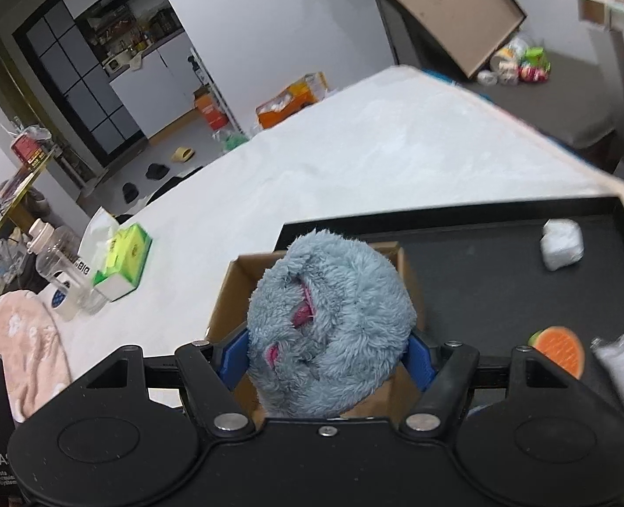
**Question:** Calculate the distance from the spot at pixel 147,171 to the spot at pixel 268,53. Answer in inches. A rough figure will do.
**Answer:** 48 in.

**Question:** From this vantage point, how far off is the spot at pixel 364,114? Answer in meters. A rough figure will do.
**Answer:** 0.59 m.

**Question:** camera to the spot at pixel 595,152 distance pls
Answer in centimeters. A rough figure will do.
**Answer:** 38 cm.

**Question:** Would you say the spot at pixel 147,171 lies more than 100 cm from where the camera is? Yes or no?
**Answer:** Yes.

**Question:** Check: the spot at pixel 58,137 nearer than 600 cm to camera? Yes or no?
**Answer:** Yes.

